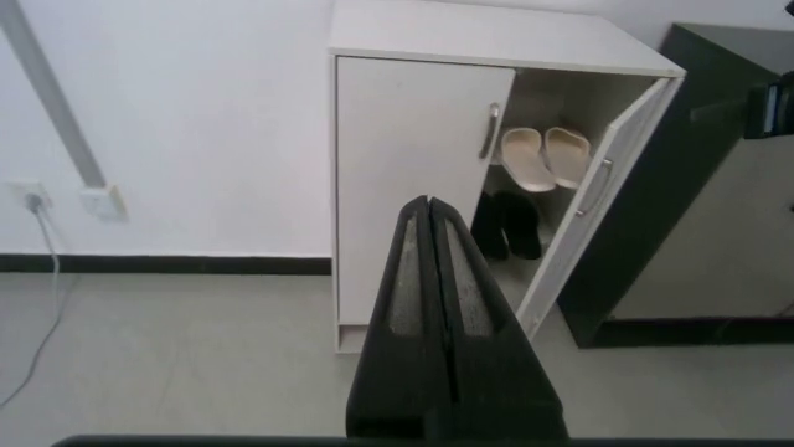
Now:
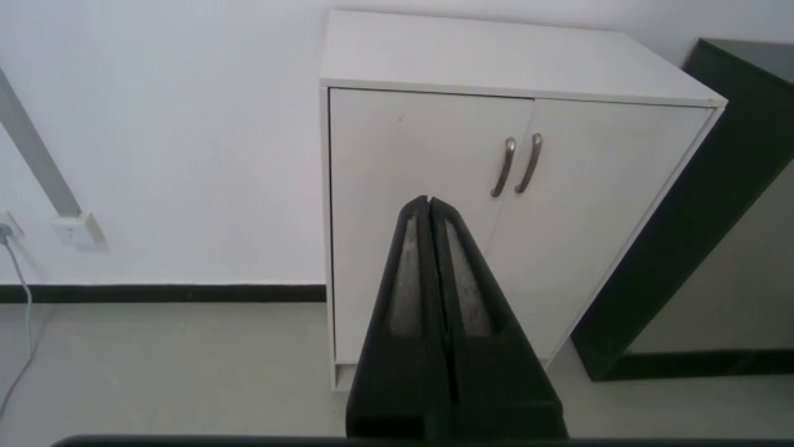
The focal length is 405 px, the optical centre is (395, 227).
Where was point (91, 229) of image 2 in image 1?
[114, 200]
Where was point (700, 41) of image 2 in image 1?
[673, 25]
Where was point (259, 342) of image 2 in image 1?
[268, 309]
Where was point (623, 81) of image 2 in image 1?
[594, 55]
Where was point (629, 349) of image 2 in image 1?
[612, 315]
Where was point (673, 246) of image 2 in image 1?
[649, 214]
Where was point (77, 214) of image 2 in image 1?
[102, 185]
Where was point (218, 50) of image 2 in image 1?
[236, 31]
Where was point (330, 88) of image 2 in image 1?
[337, 57]
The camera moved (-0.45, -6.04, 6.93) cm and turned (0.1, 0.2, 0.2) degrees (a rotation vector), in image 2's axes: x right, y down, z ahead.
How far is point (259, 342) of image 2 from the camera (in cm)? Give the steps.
Match in image 1: (268, 309)
Lens distortion: small
With the camera's turn undone = (268, 309) rotated by (-0.1, -0.2, -0.2) degrees = (267, 310)
Disparity in y = 310 - 342 = -32 px
Pixels from centre = 310 - 227 = 83 px
Depth = (focal length × move down - pixels from centre × move ahead) / disparity = (405 × (-6.04) - 83 × 6.93) / (-32) = (-2446.2 - 575.19) / (-32) = -3021.39 / (-32) = 94.4 cm
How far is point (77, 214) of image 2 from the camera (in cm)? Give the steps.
Match in image 1: (102, 185)
Lens distortion: small
With the camera's turn undone = (102, 185) rotated by (-0.1, -0.2, -0.2) degrees = (100, 187)
Disparity in y = 187 - 214 = -27 px
Pixels from centre = 187 - 227 = -40 px
Depth = (focal length × move down - pixels from centre × move ahead) / disparity = (405 × (-6.04) - (-40) × 6.93) / (-27) = (-2446.2 - (-277.2)) / (-27) = -2169 / (-27) = 80.3 cm
